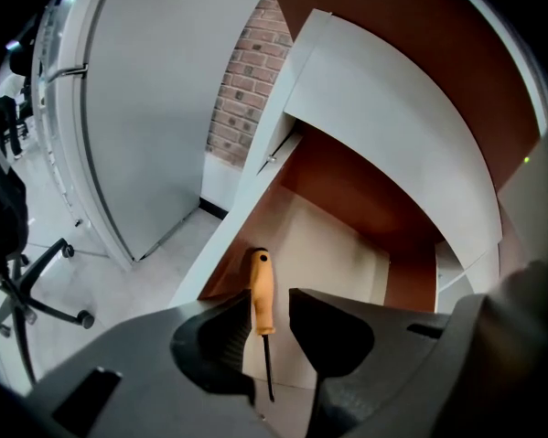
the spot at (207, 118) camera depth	48 centimeters
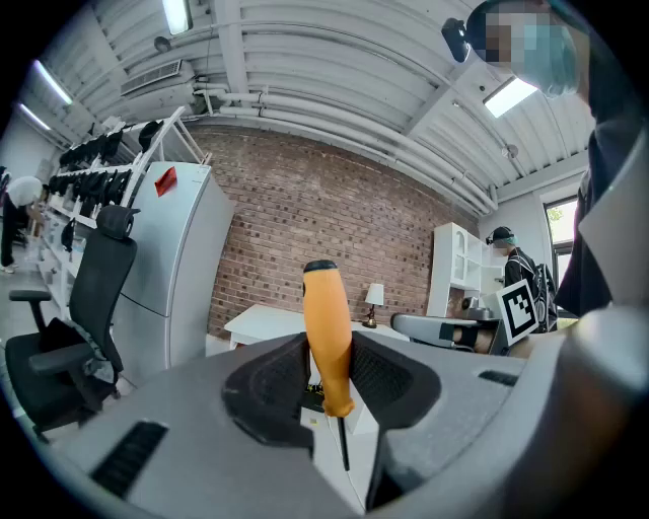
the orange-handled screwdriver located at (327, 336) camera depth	9 centimeters
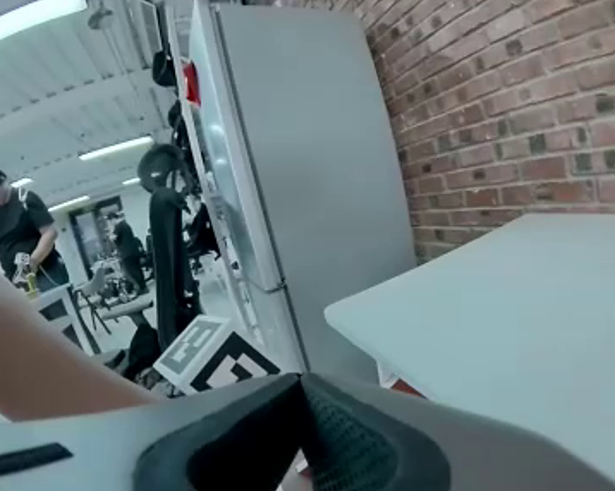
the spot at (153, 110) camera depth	326 centimeters
